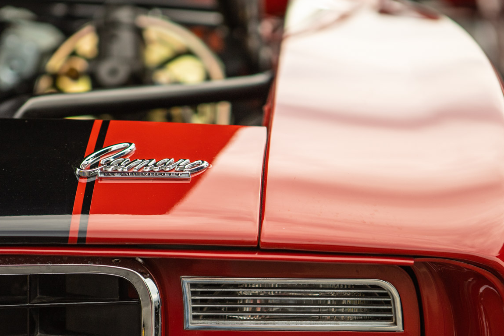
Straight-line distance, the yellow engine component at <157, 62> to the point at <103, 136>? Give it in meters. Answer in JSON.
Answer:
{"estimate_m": 0.66}
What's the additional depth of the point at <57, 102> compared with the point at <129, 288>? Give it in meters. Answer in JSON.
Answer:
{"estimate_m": 0.26}
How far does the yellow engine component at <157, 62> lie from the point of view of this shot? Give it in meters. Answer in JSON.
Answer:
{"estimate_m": 1.93}
